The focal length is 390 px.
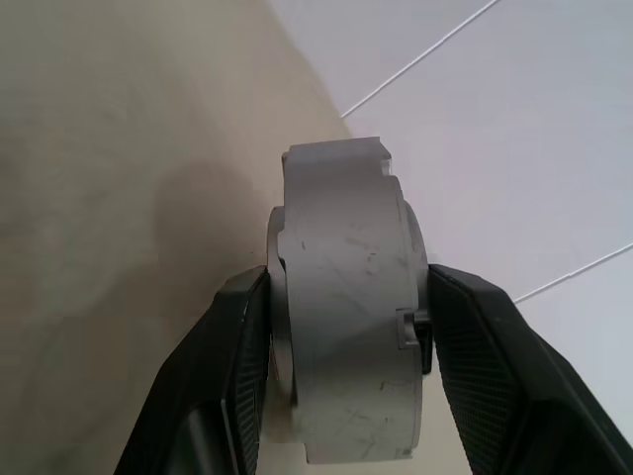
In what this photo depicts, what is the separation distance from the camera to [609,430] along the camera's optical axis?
0.196 ft

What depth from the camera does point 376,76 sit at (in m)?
0.492

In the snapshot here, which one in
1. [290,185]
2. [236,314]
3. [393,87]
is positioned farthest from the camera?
[393,87]

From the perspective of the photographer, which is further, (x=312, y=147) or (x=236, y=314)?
(x=312, y=147)

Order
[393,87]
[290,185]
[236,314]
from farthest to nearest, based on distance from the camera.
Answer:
[393,87]
[290,185]
[236,314]

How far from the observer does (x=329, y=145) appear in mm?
111

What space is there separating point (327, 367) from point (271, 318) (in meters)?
0.017

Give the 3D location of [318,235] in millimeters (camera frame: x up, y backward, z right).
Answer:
(2, -88, 1)

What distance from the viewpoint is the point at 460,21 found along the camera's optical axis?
45.1 cm

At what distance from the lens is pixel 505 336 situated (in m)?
0.065

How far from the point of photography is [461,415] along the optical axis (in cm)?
7.8

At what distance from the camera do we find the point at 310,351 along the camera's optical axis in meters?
0.086

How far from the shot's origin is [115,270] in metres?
0.092

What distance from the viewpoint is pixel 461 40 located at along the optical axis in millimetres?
457

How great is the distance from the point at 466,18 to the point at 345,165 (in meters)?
0.457

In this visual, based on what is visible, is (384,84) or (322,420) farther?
(384,84)

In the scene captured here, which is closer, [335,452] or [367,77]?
[335,452]

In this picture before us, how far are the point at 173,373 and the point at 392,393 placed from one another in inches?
1.89

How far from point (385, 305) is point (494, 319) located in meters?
0.022

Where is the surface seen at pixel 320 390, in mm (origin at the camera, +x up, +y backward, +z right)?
(-33, -87, 1)

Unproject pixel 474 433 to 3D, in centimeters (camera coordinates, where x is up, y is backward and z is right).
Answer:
(-3.6, -7.2, 3.0)

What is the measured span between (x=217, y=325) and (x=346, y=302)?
0.029 metres

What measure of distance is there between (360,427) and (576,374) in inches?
1.85
